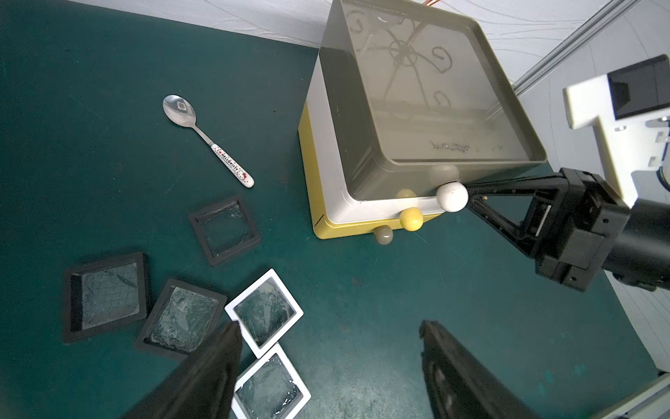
If the gripper must move away from the yellow knob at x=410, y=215, should it shift left or right in this view?
=> left
To separate the yellow knob from the gripper, is it good advice to move the yellow knob toward the camera image's right?
=> yes
